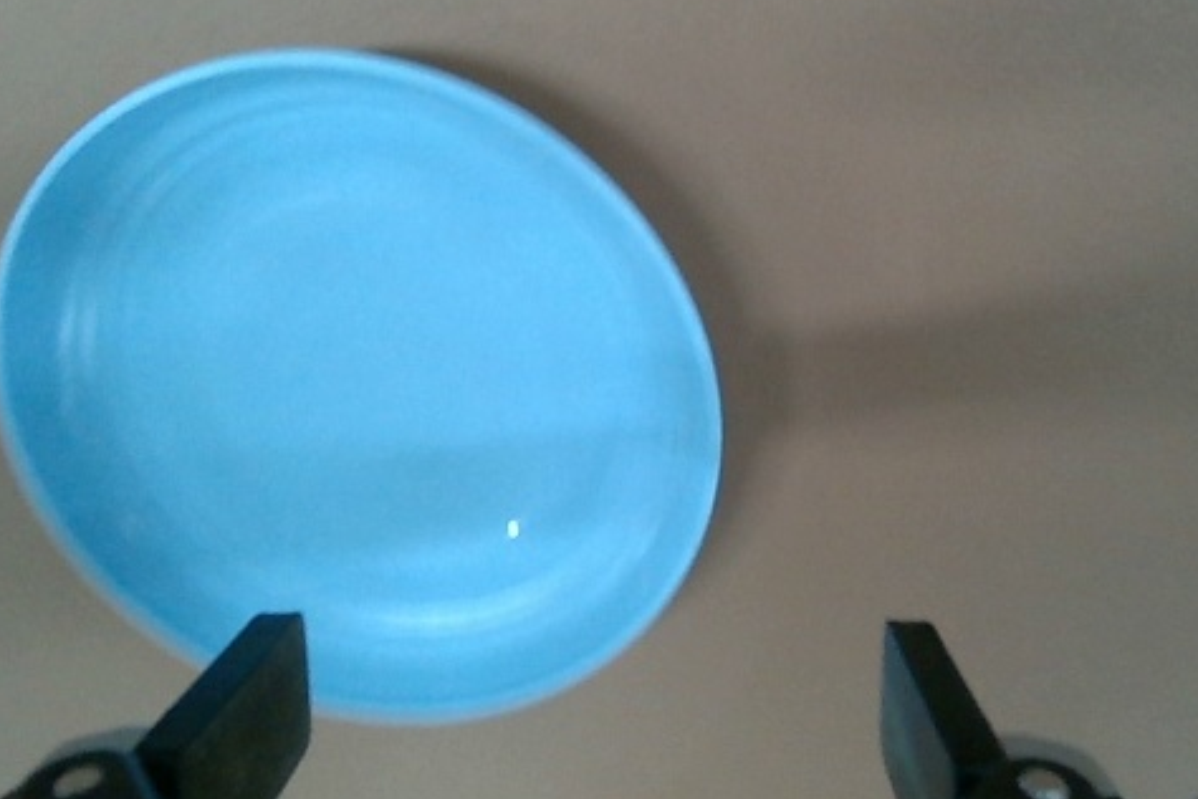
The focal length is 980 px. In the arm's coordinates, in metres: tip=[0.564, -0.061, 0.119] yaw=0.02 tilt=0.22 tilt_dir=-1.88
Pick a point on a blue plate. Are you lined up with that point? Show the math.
Blue plate: pixel (344, 352)
Where the gripper would land: (652, 385)
Offset right in the picture ≈ -0.087 m
Offset up in the picture ≈ 0.005 m
Picture right, in the arm's axes = (cos(yaw), sin(yaw)) = (cos(0.02), sin(0.02)) = (1.000, 0.020)
Picture up, in the arm's axes = (-sin(yaw), cos(yaw)) = (-0.020, 1.000)
Move = offset right * picture right + offset up * picture up = -0.087 * (1.000, 0.020) + 0.005 * (-0.020, 1.000) = (-0.087, 0.003) m
Goal = tip + move = (0.564, -0.061) + (-0.087, 0.003) = (0.477, -0.058) m
Length of the move = sqrt((-0.087)^2 + 0.003^2) = 0.087 m
Lined up (within 0.02 m)? 0.087 >= 0.02, so no
